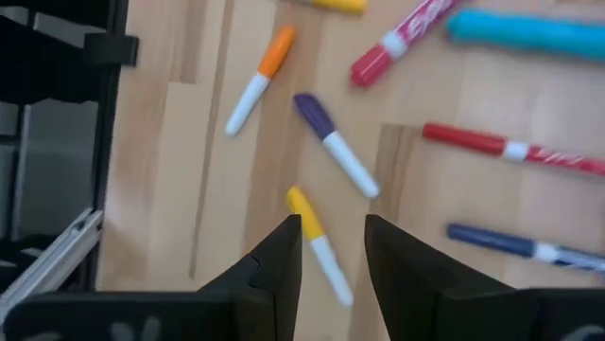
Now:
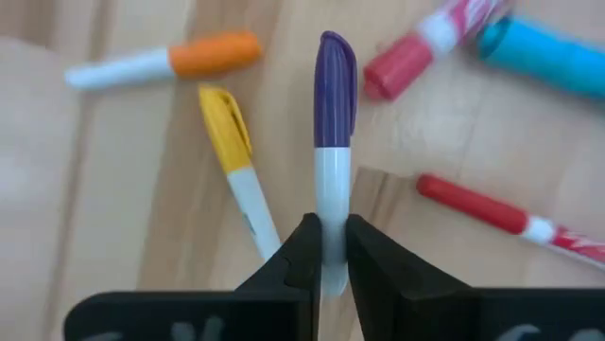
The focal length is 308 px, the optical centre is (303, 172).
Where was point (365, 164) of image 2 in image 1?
[386, 121]
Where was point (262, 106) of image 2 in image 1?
[316, 95]
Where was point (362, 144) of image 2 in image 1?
[382, 109]
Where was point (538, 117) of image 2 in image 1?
[504, 74]
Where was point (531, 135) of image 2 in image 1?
[501, 86]
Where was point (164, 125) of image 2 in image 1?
[259, 115]
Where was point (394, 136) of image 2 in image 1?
[403, 101]
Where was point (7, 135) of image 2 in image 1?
[173, 134]
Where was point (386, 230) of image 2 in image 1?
[406, 165]
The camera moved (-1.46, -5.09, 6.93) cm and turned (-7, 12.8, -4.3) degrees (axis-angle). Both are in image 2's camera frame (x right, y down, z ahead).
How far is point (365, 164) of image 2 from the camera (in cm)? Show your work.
In image 1: (386, 121)
Lens distortion: small
Without the rotation = (386, 121) rotated by (7, -12.8, 4.3) degrees = (321, 88)
Shift in y = 88 − 164 = -76 px
Pixels from centre = 88 − 172 = -84 px
Depth = (focal length × move down − pixels from centre × move ahead) ÷ shift = (308 × (-5.09) − (-84) × 6.93) ÷ (-76) = (-1567.72 − (-582.12)) ÷ (-76) = -985.6 ÷ (-76) = 13.0 cm
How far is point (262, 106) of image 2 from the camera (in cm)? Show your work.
In image 1: (316, 95)
Lens distortion: small
Without the rotation = (316, 95) rotated by (7, -12.8, 4.3) degrees = (253, 51)
Shift in y = 51 − 106 = -55 px
Pixels from centre = 51 − 172 = -121 px
Depth = (focal length × move down − pixels from centre × move ahead) ÷ shift = (308 × (-5.09) − (-121) × 6.93) ÷ (-55) = (-1567.72 − (-838.53)) ÷ (-55) = -729.19 ÷ (-55) = 13.3 cm
